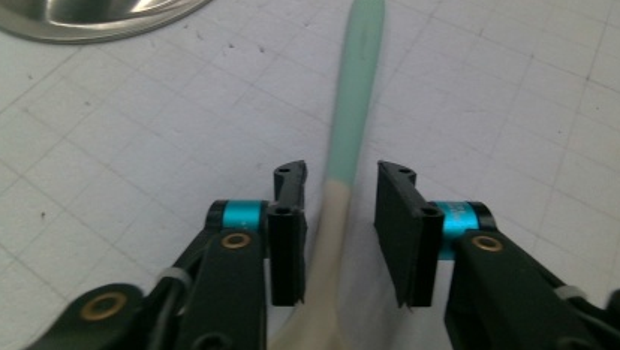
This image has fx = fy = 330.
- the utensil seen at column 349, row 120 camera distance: 12.7 cm
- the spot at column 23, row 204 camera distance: 11.4 cm
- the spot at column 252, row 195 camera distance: 11.6 cm
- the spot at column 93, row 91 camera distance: 13.5 cm
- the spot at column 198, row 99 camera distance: 13.3 cm
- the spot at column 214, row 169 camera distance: 12.0 cm
